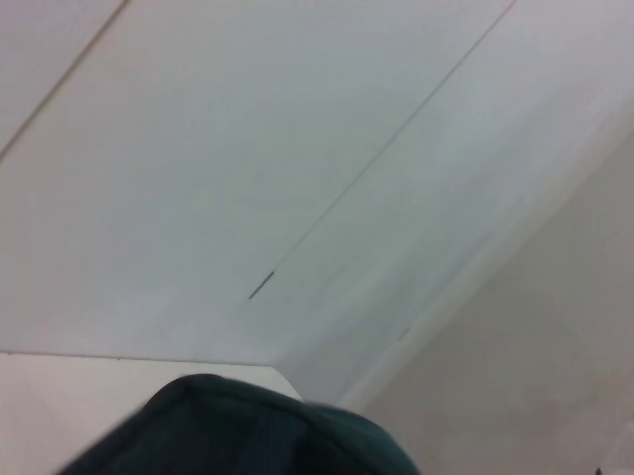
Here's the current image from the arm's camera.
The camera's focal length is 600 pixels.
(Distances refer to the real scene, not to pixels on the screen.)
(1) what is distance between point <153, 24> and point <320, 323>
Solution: ~61.3 centimetres
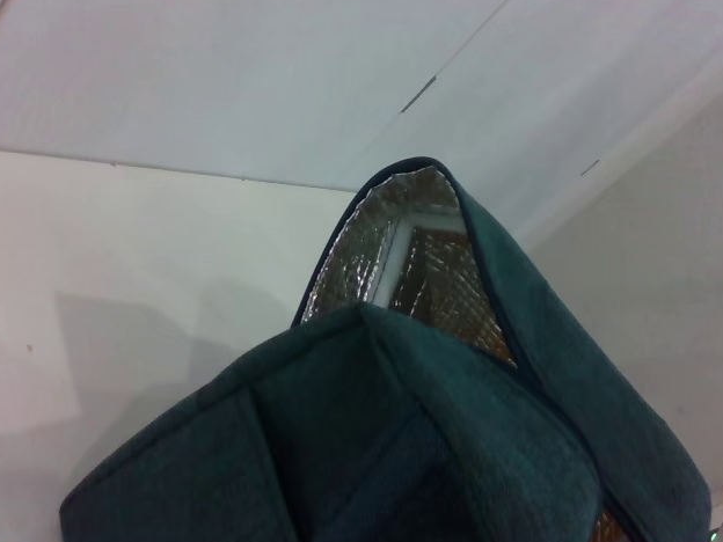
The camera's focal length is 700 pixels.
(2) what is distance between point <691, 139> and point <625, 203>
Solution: ~16.4 centimetres
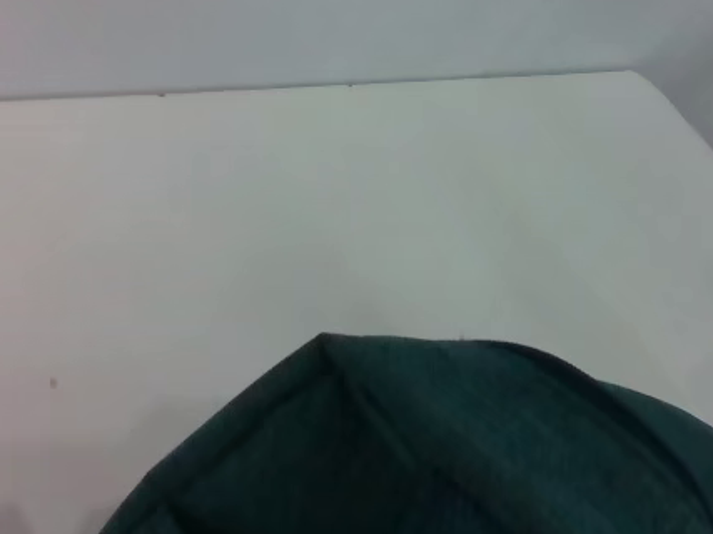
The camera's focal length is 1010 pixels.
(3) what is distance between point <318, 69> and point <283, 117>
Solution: ~3.7 centimetres
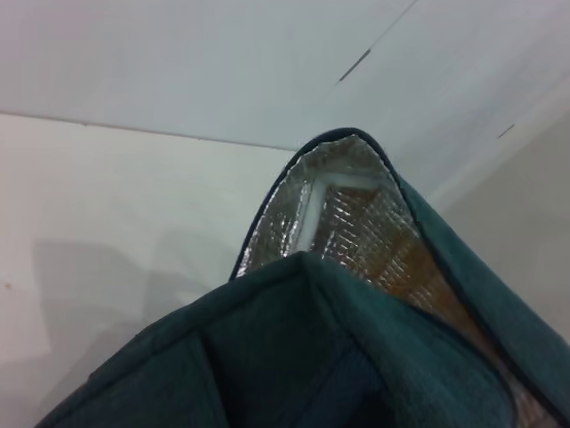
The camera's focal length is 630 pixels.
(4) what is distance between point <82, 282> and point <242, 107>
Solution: ~26.1 centimetres
